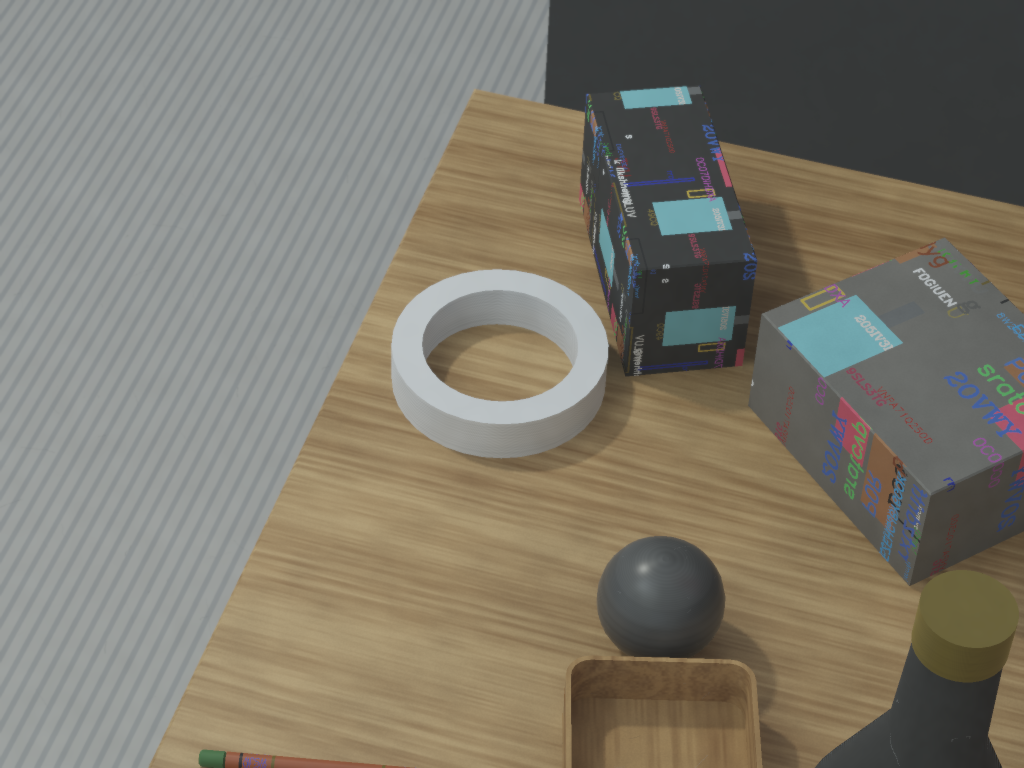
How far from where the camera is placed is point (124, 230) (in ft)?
7.941

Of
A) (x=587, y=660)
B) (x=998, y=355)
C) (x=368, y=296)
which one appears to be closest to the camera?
(x=587, y=660)

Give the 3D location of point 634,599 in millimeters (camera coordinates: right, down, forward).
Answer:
(53, 93, 1076)

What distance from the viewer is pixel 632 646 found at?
1.085 m

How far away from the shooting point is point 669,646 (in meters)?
1.080

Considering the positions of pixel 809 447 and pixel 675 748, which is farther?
pixel 809 447

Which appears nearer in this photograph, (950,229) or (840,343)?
(840,343)

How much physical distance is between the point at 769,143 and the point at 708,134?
376 millimetres

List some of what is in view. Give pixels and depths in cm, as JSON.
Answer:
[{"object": "box", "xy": [904, 404], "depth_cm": 113.8}]

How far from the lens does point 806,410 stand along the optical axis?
117.2cm

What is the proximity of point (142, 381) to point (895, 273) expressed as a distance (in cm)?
120.5

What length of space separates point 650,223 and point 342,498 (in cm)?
19.9

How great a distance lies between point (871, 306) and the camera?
118.1 centimetres

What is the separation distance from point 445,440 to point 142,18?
5.095 ft

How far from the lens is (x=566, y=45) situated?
63.41 inches

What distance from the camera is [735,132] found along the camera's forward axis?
1621 millimetres

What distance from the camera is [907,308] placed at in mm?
1181

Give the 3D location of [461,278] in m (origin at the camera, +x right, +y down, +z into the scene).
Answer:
(-0.025, -0.053, 1.244)
